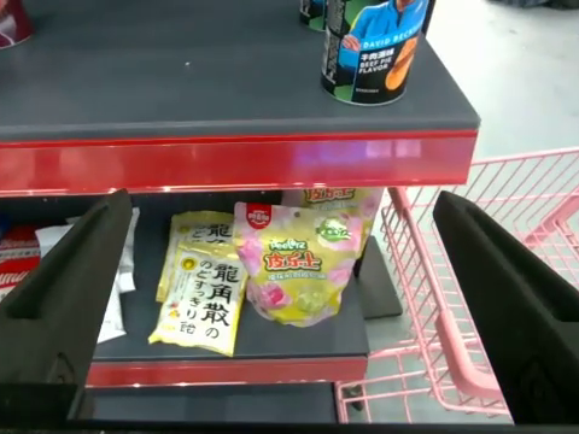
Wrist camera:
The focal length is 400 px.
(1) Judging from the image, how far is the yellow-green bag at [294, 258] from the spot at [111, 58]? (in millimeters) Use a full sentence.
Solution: Between the yellow-green bag at [294, 258] and the spot at [111, 58], the distance is 330 mm.
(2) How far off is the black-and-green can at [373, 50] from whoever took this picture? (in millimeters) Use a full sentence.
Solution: Looking through the camera, the black-and-green can at [373, 50] is about 275 mm away.
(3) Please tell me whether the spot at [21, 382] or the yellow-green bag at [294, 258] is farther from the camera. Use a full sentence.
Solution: Of the spot at [21, 382] and the yellow-green bag at [294, 258], the more distant from the viewpoint is the yellow-green bag at [294, 258].
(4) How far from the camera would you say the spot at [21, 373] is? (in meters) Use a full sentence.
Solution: The distance from the camera to the spot at [21, 373] is 0.063 m.
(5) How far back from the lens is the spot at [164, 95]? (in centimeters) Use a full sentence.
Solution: The spot at [164, 95] is at a depth of 31.1 cm.
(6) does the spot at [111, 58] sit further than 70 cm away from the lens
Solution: No
